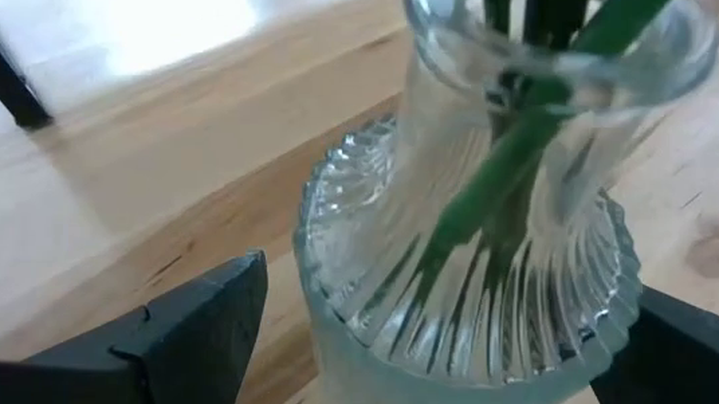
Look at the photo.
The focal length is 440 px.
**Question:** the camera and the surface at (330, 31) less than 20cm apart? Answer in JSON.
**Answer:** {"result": false}

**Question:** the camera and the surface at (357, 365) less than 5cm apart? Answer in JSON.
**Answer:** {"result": false}

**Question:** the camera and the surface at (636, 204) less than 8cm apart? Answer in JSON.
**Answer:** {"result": false}

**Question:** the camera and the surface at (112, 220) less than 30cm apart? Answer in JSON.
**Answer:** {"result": true}

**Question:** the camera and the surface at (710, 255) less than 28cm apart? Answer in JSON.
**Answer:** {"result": true}

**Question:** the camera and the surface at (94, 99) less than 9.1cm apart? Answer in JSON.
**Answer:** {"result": false}

